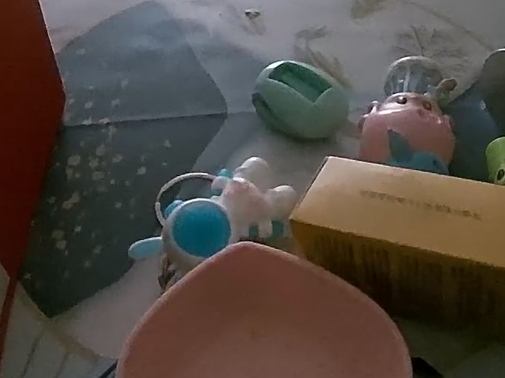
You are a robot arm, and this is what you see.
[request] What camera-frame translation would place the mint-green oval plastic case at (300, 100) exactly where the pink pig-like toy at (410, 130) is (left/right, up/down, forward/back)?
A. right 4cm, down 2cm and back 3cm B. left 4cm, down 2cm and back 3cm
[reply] A
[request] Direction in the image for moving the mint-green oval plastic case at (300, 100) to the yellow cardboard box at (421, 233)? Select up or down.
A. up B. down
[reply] B
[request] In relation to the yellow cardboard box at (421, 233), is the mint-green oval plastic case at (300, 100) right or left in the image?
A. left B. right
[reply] A
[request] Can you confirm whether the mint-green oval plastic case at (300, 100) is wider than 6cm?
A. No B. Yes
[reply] A
